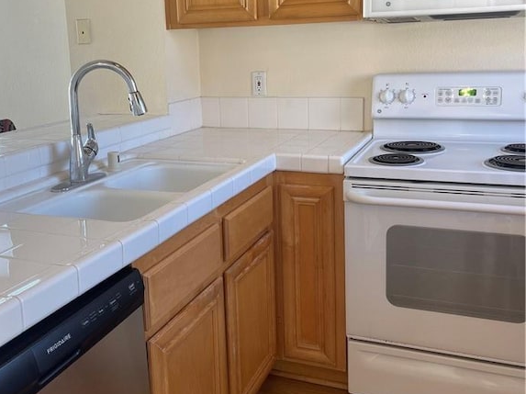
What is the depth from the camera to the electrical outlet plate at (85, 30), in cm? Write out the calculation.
Edge pixels: (83, 18), (85, 45)
True size across the line of sight ≈ 11.8 cm
Size in the image = √((85 − 83)² + (45 − 18)²) = 27 px
Focal length ≈ 580 px
Distance = focal length × true size ÷ size in the image = 580 × 11.8 ÷ 27 = 253.5 cm
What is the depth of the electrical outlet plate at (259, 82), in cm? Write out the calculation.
Edge pixels: (258, 71), (259, 97)
True size across the line of sight ≈ 11.8 cm
Size in the image = √((259 − 258)² + (97 − 71)²) = 26 px
Distance = focal length × true size ÷ size in the image = 580 × 11.8 ÷ 26 = 263.2 cm
